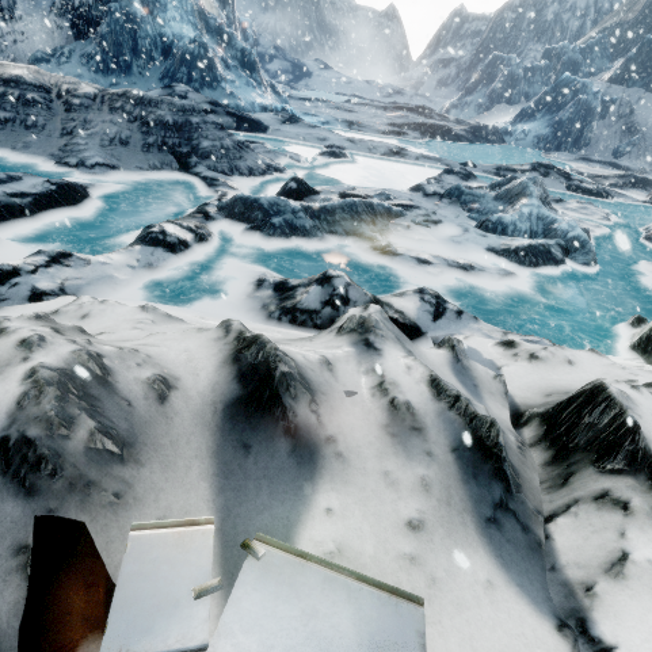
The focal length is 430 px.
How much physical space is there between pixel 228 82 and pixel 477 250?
20523 millimetres

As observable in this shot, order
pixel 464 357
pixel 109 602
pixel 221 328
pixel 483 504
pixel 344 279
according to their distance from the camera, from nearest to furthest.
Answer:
pixel 109 602 → pixel 483 504 → pixel 221 328 → pixel 464 357 → pixel 344 279

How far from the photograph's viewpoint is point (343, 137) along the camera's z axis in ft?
64.4

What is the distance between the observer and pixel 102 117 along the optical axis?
12048 mm

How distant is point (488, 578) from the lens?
2.18 meters

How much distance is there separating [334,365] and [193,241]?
479 centimetres

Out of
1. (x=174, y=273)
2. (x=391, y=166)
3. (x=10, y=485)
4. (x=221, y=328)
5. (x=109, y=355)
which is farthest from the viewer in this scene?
(x=391, y=166)

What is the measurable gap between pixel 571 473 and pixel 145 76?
26.2m

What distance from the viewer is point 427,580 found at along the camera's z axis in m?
2.13

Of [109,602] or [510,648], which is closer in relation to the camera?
[109,602]

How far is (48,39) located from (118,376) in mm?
26775

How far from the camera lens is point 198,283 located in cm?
659

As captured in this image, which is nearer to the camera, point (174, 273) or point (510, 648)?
point (510, 648)

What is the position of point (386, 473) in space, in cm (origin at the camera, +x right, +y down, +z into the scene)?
(38, 89, 264)

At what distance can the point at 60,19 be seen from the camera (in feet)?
72.4

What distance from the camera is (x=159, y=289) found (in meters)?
6.27

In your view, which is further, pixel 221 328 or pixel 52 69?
pixel 52 69

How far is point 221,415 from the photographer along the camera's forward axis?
2781mm

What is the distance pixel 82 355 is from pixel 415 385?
2146 mm

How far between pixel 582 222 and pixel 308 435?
13.2 meters

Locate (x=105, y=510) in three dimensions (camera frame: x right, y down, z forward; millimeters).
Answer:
(-991, 833, 2098)

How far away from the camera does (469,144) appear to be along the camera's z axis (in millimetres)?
29675

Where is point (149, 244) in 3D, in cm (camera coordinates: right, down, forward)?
(-260, -123, 672)
